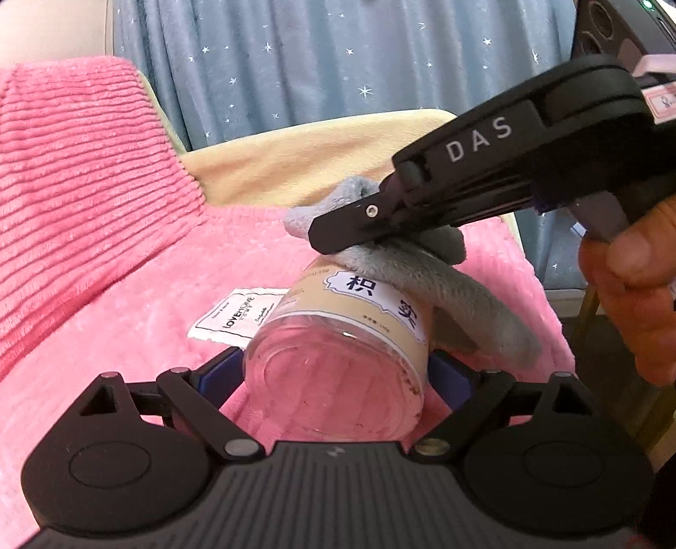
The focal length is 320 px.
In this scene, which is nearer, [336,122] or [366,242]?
[366,242]

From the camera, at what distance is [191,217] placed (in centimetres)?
58.7

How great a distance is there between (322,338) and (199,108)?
0.751m

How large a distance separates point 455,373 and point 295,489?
7.5 centimetres

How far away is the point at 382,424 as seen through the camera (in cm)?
11.6

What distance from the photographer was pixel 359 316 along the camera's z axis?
0.110 metres

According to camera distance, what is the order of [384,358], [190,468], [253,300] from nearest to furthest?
1. [190,468]
2. [384,358]
3. [253,300]

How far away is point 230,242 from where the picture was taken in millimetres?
482

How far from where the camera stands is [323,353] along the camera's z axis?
111mm

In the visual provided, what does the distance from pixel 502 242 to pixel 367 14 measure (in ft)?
1.997

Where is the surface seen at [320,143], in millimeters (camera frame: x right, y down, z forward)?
(-31, -233, 545)

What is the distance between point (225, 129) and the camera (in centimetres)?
74.4

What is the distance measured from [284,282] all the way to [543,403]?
0.958 ft

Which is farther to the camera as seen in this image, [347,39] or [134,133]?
[347,39]

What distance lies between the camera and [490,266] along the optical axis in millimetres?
332

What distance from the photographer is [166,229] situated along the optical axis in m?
0.520

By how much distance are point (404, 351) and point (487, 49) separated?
77.8 cm

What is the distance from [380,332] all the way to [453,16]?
77.4cm

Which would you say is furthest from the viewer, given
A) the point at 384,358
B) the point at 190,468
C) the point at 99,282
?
the point at 99,282

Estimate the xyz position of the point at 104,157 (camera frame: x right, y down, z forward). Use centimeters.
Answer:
(-39.4, -19.9, 41.6)

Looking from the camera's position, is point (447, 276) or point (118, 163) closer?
point (447, 276)

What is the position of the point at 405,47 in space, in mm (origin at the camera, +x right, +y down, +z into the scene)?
(154, -517, 595)

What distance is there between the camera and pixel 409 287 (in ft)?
0.447
